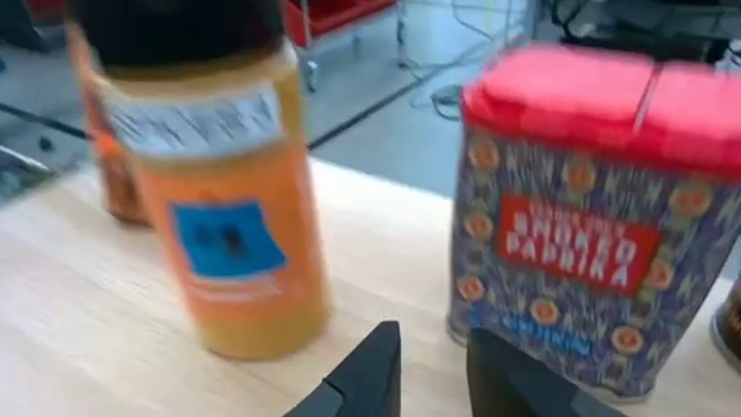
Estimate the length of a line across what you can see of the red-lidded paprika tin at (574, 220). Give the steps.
Real span ≈ 5.8 cm
Edge pixels: (455, 204), (732, 243)
Span in the image = sqrt((732 - 455)^2 + (243 - 204)^2) = 280 px
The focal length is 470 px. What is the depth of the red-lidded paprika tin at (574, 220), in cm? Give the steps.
Depth = focal length * real span / span in the image = 470 * 5.8 / 280 = 9.7 cm
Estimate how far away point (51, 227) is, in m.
0.213
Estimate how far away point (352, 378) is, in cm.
7.7
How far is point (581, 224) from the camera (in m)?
0.101
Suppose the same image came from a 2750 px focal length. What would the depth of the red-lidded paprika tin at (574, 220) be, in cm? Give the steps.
Depth = focal length * real span / span in the image = 2750 * 5.8 / 280 = 57.0 cm
